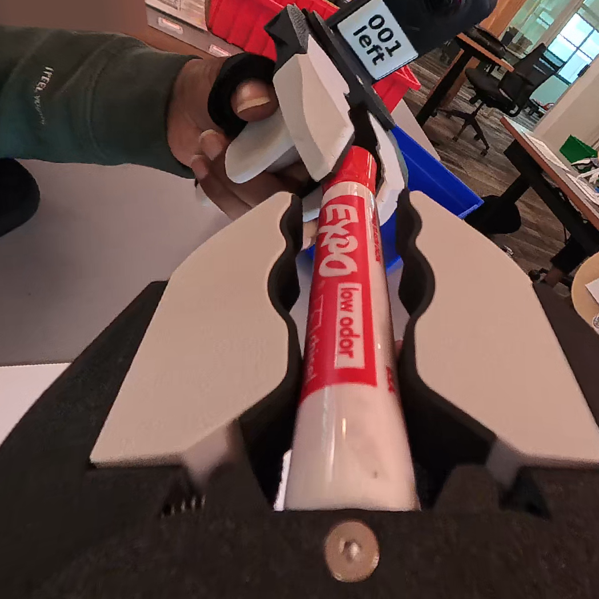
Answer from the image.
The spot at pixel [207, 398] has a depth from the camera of 8 centimeters.
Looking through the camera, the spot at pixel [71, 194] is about 43 centimeters away.
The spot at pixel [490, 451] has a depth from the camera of 7 centimeters.
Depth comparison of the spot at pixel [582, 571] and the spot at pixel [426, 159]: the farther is the spot at pixel [426, 159].
